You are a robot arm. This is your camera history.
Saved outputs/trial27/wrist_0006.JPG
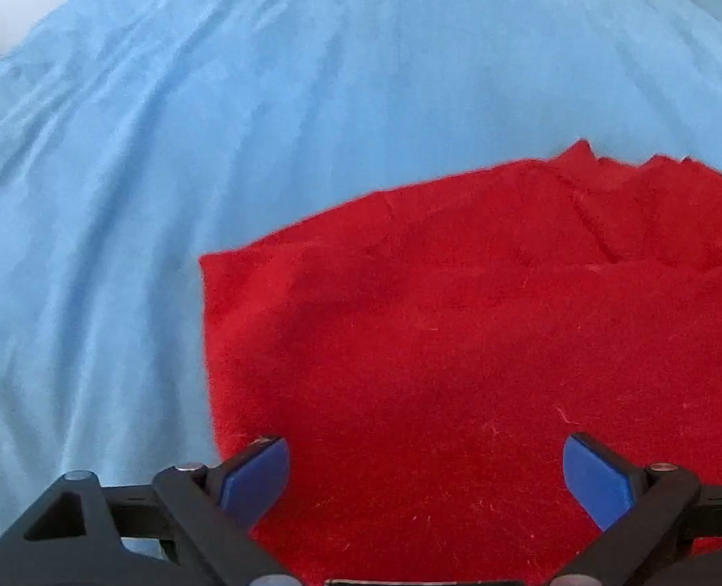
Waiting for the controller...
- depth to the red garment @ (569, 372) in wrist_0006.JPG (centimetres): 17.8
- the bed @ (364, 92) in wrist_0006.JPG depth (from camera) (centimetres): 31.5
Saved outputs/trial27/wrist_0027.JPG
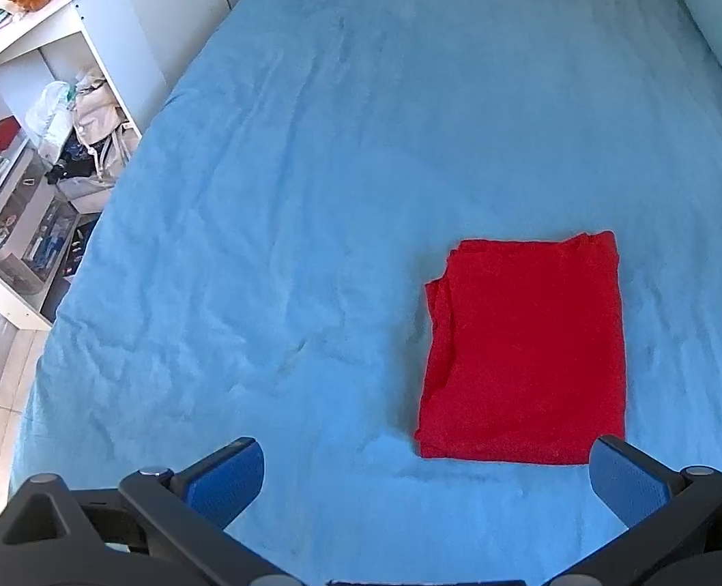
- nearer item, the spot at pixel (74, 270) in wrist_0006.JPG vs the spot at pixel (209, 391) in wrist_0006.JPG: spot at pixel (209, 391) in wrist_0006.JPG
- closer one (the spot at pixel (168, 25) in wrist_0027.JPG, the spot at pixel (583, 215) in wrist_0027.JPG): spot at pixel (583, 215) in wrist_0027.JPG
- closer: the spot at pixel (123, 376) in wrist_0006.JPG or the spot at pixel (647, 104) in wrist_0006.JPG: spot at pixel (123, 376) in wrist_0006.JPG
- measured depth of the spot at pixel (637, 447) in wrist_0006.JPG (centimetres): 15.7
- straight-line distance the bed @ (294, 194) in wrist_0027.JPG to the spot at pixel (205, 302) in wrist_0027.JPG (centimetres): 20.7
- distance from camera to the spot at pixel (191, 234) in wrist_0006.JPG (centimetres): 24.2
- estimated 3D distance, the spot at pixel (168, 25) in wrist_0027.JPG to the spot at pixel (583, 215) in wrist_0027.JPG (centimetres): 111.2
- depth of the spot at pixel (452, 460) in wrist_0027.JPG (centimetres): 48.6
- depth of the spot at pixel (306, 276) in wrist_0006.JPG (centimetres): 21.4
